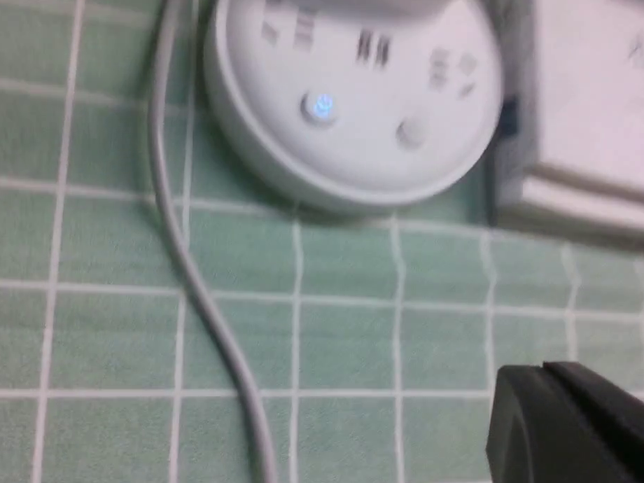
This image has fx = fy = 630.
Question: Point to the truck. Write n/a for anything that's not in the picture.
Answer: n/a

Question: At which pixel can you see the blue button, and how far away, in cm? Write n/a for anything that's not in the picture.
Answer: (320, 106), 25.9 cm

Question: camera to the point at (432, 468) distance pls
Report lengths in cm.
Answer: 27.9 cm.

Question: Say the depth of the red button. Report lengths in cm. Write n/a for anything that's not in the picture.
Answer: n/a

